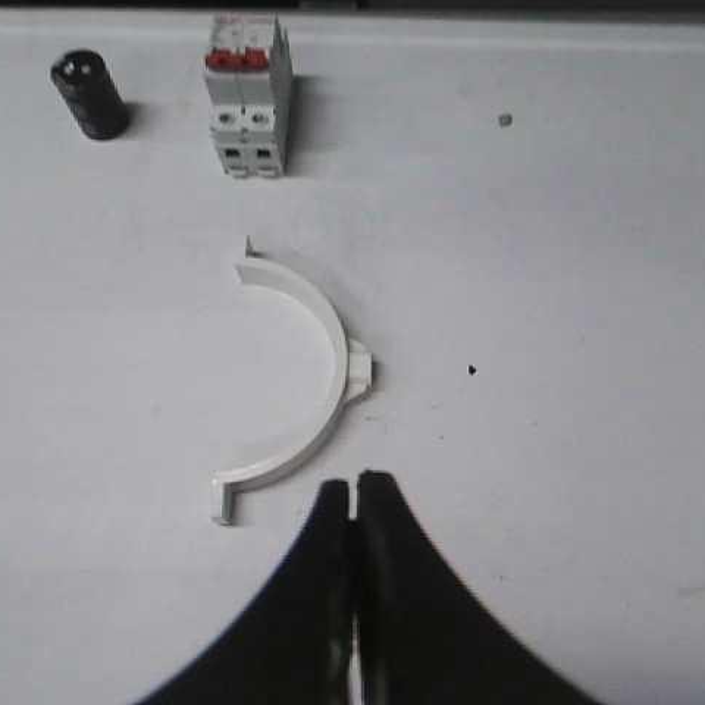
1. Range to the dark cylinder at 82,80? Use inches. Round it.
Approx. 16in
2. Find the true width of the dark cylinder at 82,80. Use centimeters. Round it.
Approx. 3cm
